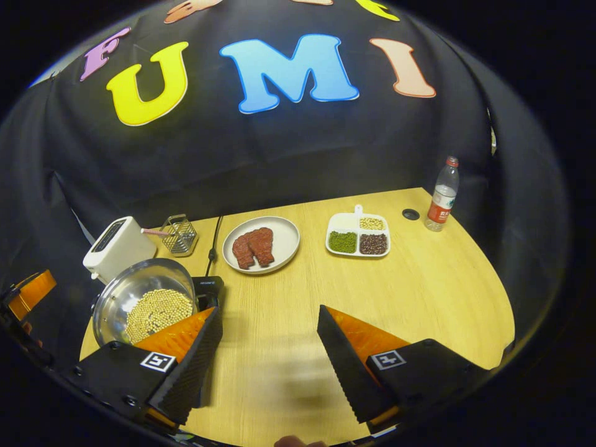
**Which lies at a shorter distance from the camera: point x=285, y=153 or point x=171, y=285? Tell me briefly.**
Point x=171, y=285.

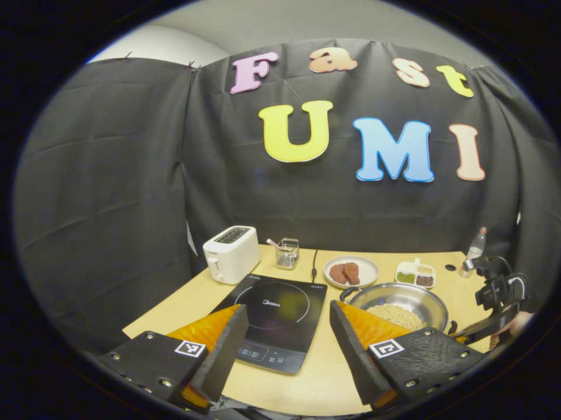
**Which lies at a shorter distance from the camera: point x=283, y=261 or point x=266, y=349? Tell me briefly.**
Point x=266, y=349.

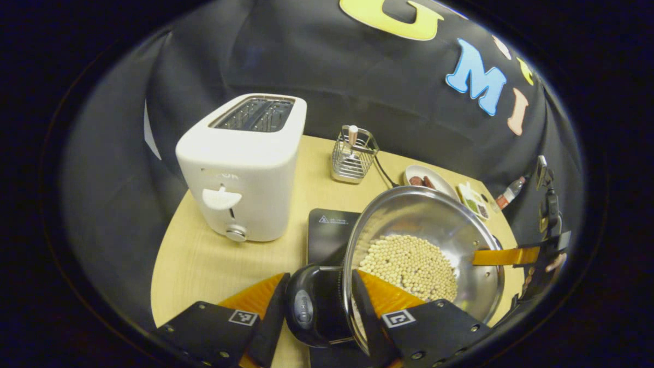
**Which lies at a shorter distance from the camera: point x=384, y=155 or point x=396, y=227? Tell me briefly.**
Point x=396, y=227.

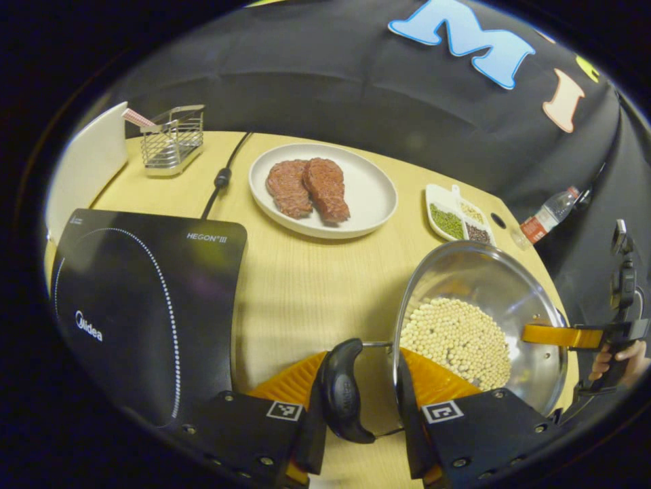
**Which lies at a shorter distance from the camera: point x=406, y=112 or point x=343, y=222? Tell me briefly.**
Point x=343, y=222.

